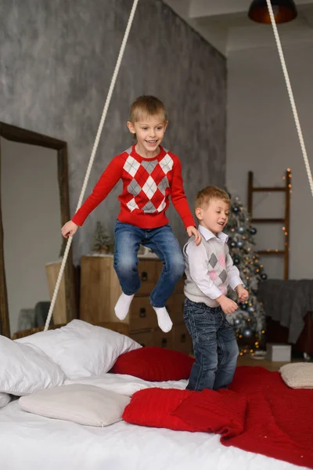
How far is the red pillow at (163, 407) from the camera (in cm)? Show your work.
Endpoints: (123, 420), (192, 426)
True size: about 29.4 cm
Apparent size = sqrt((192 - 123)^2 + (426 - 420)^2) = 69 px
Focal length: about 610 px
Distance = focal length * true size / apparent size = 610 * 29.4 / 69 = 259.9 cm
